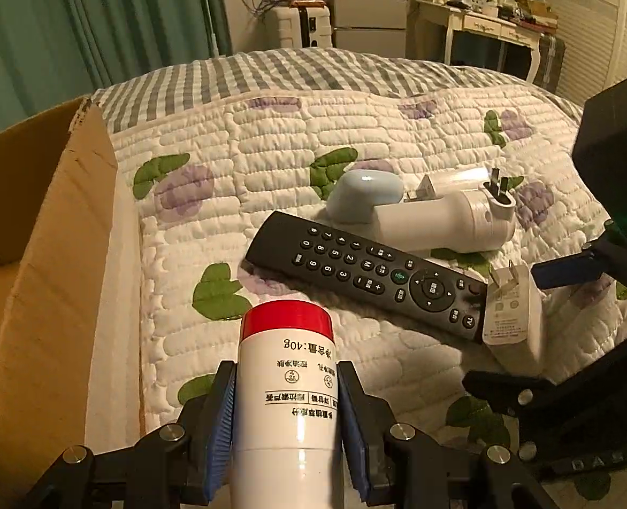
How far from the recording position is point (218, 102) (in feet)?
0.79

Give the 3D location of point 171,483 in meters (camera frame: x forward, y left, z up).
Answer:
(0.054, 0.030, -0.049)

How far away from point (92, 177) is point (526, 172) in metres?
0.31

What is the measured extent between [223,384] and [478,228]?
0.17 m

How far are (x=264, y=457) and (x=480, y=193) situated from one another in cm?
19.6

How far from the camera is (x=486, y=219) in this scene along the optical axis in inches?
7.32

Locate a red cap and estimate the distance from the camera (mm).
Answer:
[287,318], 103 mm

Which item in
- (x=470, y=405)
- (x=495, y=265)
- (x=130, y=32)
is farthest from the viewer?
(x=130, y=32)

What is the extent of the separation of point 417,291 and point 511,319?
5.5 cm

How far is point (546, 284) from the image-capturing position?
6.81 inches

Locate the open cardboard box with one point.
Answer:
(3, 307)

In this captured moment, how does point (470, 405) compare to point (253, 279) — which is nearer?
point (470, 405)

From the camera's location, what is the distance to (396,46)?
1.46 metres

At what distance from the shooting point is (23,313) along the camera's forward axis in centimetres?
6.3

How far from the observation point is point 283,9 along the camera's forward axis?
1.22 metres

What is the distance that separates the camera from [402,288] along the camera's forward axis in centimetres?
17.5

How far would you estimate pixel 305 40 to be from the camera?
1.34 metres

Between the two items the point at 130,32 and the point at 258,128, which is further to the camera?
the point at 130,32

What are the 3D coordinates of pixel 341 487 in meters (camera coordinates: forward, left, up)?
(0.080, -0.010, -0.069)
